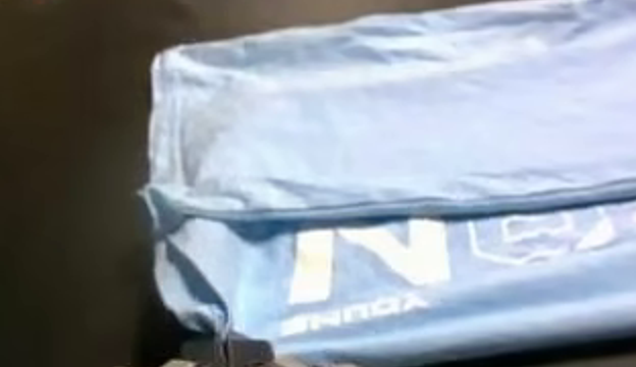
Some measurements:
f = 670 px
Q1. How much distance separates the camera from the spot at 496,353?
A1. 26.5cm

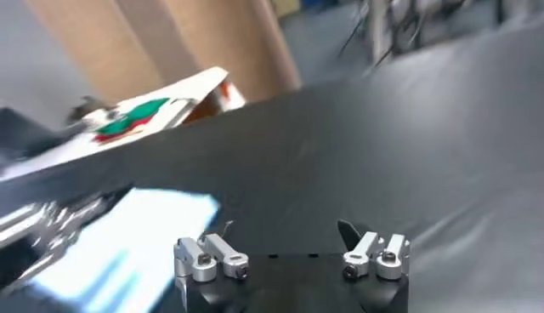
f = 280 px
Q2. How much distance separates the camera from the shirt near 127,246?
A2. 43.0cm

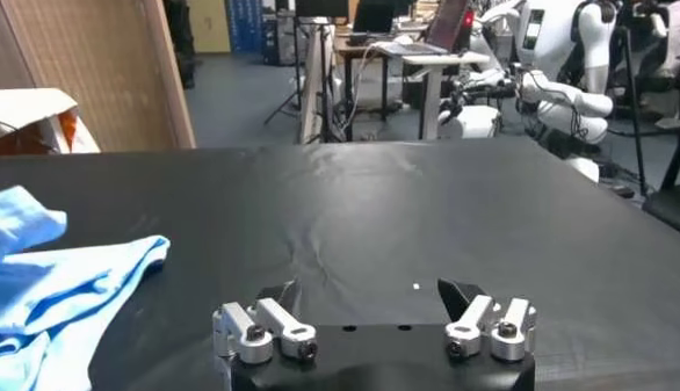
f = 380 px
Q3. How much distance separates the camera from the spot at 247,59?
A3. 639.8cm

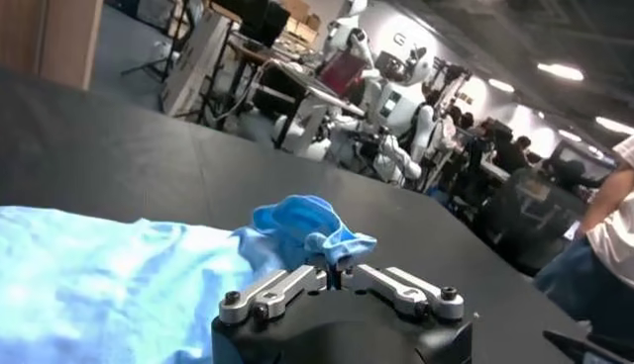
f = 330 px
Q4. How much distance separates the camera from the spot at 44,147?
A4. 32.7cm

